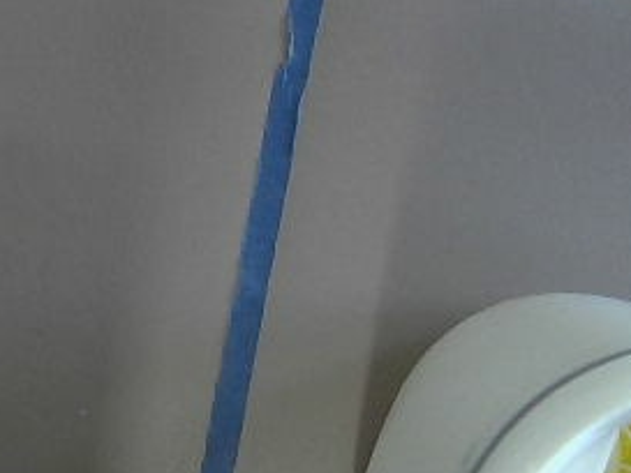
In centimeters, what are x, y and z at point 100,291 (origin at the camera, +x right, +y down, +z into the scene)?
(-6.6, 1.7, 32.4)

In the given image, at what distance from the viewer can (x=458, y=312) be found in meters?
0.33

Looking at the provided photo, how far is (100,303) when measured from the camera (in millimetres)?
325

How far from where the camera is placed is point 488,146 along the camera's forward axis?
1.077 ft

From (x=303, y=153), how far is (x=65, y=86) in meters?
0.07

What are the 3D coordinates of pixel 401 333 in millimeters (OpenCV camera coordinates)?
(26, 29, 331)

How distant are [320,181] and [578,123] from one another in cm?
8.0

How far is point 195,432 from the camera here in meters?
0.33

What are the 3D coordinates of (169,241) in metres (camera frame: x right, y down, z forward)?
(-0.045, 0.001, 0.324)

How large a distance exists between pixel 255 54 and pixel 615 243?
123 mm

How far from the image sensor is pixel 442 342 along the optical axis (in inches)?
12.69

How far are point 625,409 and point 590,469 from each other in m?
0.01

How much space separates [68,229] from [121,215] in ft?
0.06

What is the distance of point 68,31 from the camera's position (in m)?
0.32

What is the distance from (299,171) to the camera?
1.067ft

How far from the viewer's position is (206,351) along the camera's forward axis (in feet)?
1.07

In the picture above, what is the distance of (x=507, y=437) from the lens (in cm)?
20.5

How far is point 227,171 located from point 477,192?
0.249 feet
